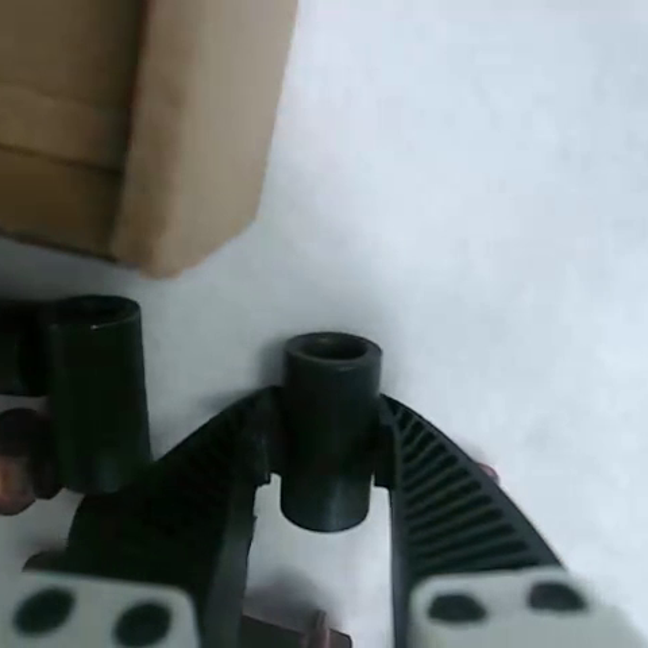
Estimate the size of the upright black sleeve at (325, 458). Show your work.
True span: about 4.3 cm
Opposite edges: (317, 530), (340, 332)
Apparent span = sqrt((340 - 317)^2 + (530 - 332)^2) = 199 px
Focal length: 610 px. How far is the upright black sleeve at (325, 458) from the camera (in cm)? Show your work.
Depth = focal length * true span / apparent span = 610 * 4.3 / 199 = 13.2 cm
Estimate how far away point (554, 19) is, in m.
0.11
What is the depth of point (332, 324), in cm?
13.3
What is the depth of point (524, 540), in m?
0.09
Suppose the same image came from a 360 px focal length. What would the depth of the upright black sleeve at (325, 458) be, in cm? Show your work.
Depth = focal length * true span / apparent span = 360 * 4.3 / 199 = 7.8 cm
